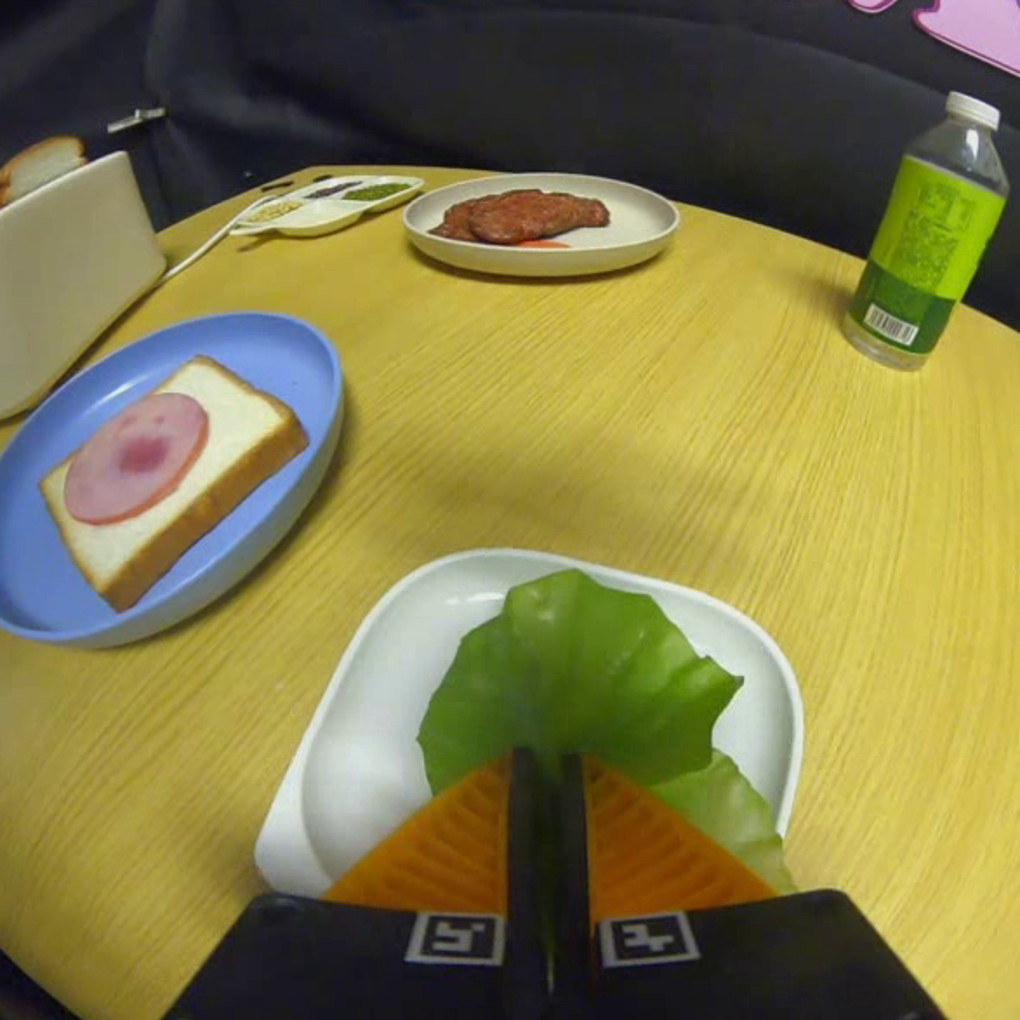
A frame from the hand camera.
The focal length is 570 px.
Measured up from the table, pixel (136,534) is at 0.021 m.
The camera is 0.166 m above the table.
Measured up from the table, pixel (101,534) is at 0.021 m.
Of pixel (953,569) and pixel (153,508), pixel (153,508) is higher.
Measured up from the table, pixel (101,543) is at 0.021 m.
